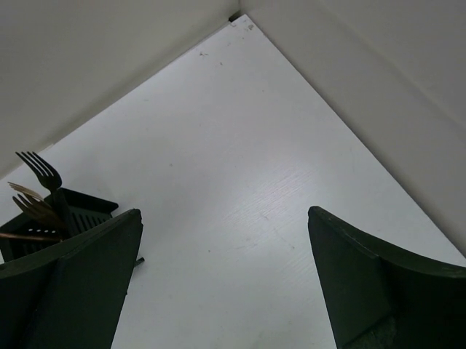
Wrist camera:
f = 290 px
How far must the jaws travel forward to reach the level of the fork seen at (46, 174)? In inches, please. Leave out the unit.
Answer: 5.1
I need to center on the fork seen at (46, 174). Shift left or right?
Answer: left
